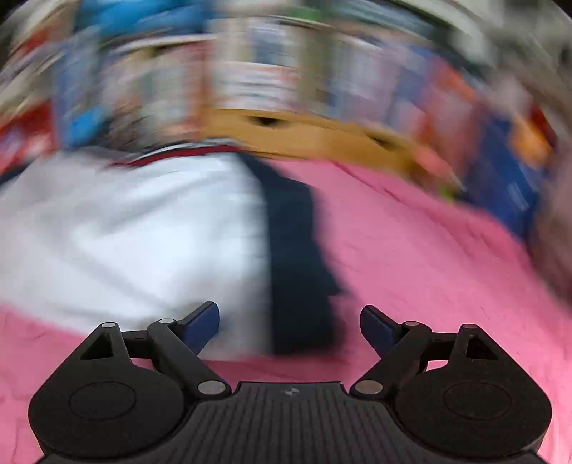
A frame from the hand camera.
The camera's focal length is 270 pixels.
Q: What's the straight distance from the spot at (x=429, y=268) over to the surface at (x=177, y=110)? (in centimetres) Round it. Use a full sentence.
A: The 3D distance between the spot at (x=429, y=268) and the surface at (x=177, y=110) comes to 52 cm.
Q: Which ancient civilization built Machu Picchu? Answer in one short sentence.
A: The Inca built Machu Picchu.
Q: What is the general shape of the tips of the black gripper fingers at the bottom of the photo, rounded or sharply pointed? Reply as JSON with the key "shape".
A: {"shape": "rounded"}
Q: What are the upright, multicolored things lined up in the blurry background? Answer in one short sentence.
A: They look like a row of books.
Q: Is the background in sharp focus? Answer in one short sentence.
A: No, the background is very blurry.
